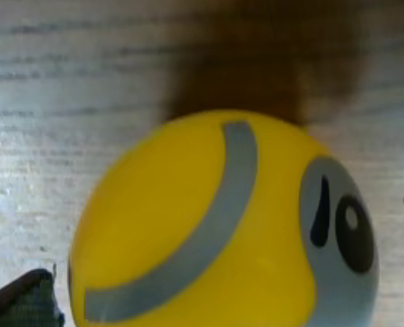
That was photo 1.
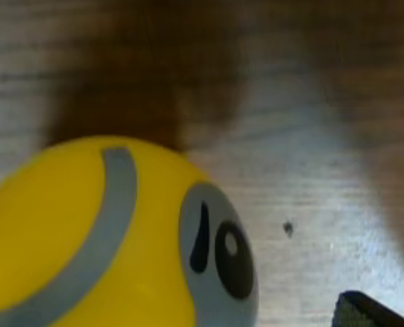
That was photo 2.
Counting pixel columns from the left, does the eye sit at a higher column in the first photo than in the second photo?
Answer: yes
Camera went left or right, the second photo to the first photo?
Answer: left
